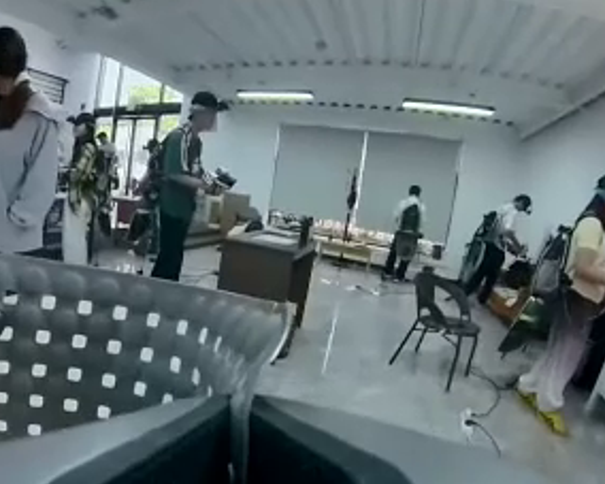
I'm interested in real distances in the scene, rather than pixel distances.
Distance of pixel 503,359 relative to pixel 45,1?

roughly 5.59 metres

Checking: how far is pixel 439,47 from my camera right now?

Somewhere near 3.14 metres.

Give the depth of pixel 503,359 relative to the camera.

2.62 metres, roughly.

